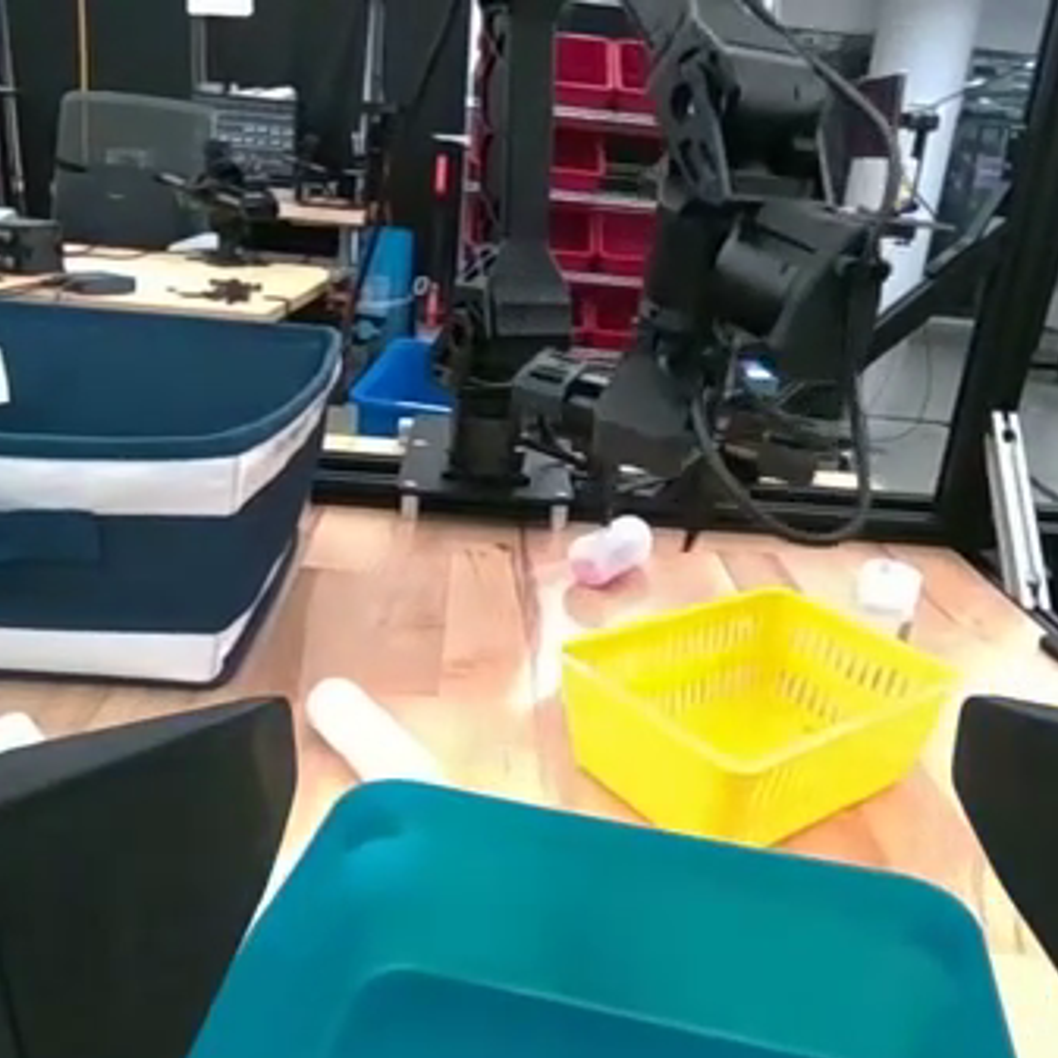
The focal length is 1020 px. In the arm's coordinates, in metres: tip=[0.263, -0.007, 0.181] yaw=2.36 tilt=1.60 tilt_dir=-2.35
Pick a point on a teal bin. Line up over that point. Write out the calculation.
Teal bin: at (525, 968)
Going straight down, the gripper lands: below the picture
Error right in the picture ≈ -0.007 m
Error up in the picture ≈ 0.168 m
Picture right, in the arm's axes = (cos(yaw), sin(yaw)) = (cos(2.36), sin(2.36)) = (-0.710, 0.704)
Picture up, in the arm's axes = (-sin(yaw), cos(yaw)) = (-0.704, -0.710)
Move = error right * picture right + error up * picture up = -0.007 * (-0.710, 0.704) + 0.168 * (-0.704, -0.710) = (-0.113, -0.124) m
Goal = tip + move = (0.263, -0.007) + (-0.113, -0.124) = (0.150, -0.131) m
Distance to move = sqrt((-0.113)^2 + (-0.124)^2) = 0.168 m
Already lined up (within 0.02 m)? 0.168 >= 0.02, so no
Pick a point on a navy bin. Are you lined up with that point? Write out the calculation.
Navy bin: at (51, 532)
Going straight down, the gripper lands: below the picture
Error right in the picture ≈ -0.208 m
Error up in the picture ≈ 0.301 m
Picture right, in the arm's axes = (cos(yaw), sin(yaw)) = (cos(2.36), sin(2.36)) = (-0.710, 0.704)
Picture up, in the arm's axes = (-sin(yaw), cos(yaw)) = (-0.704, -0.710)
Move = error right * picture right + error up * picture up = -0.208 * (-0.710, 0.704) + 0.301 * (-0.704, -0.710) = (-0.064, -0.360) m
Goal = tip + move = (0.263, -0.007) + (-0.064, -0.360) = (0.199, -0.367) m
Distance to move = sqrt((-0.064)^2 + (-0.360)^2) = 0.366 m
Lined up (within 0.02 m)? 0.366 >= 0.02, so no
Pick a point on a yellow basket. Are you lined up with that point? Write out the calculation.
Yellow basket: at (748, 707)
Going straight down, the gripper lands: below the picture
Error right in the picture ≈ 0.100 m
Error up in the picture ≈ 0.362 m
Picture right, in the arm's axes = (cos(yaw), sin(yaw)) = (cos(2.36), sin(2.36)) = (-0.710, 0.704)
Picture up, in the arm's axes = (-sin(yaw), cos(yaw)) = (-0.704, -0.710)
Move = error right * picture right + error up * picture up = 0.100 * (-0.710, 0.704) + 0.362 * (-0.704, -0.710) = (-0.326, -0.187) m
Goal = tip + move = (0.263, -0.007) + (-0.326, -0.187) = (-0.063, -0.194) m
Distance to move = sqrt((-0.326)^2 + (-0.187)^2) = 0.376 m
Lined up (within 0.02 m)? 0.376 >= 0.02, so no
